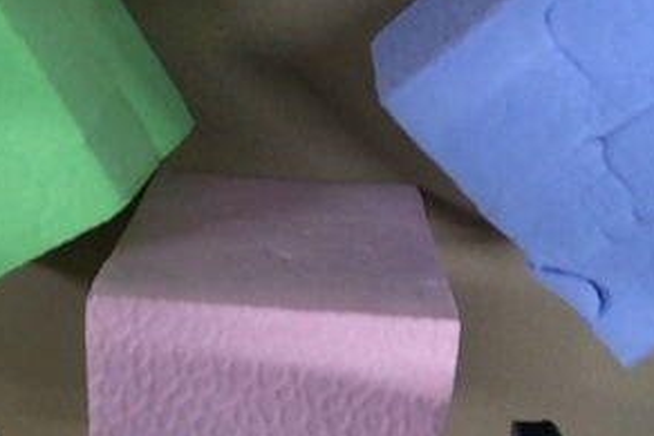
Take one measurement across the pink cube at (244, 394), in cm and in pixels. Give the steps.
True span ≈ 5.7 cm
Opposite edges: (88, 384), (447, 407)
Apparent span = √((447 − 88)² + (407 − 384)²) = 360 px
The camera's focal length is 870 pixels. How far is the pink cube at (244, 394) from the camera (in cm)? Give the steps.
Distance = focal length × true span ÷ apparent span = 870 × 5.7 ÷ 360 = 13.8 cm
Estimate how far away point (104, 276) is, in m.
0.14
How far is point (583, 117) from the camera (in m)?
0.13
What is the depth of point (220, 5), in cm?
18.5
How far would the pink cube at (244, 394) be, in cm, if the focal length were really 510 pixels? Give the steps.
Distance = focal length × true span ÷ apparent span = 510 × 5.7 ÷ 360 = 8.1 cm
